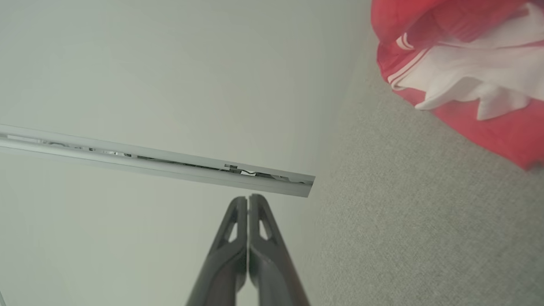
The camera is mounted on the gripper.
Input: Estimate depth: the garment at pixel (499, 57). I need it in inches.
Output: 6.7 in
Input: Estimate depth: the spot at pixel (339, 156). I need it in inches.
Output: 15.5 in
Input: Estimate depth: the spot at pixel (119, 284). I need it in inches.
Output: 35.0 in
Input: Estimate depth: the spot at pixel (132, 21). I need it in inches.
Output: 24.6 in
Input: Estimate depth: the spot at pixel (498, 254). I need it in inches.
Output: 6.0 in
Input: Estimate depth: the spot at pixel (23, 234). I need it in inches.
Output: 31.3 in
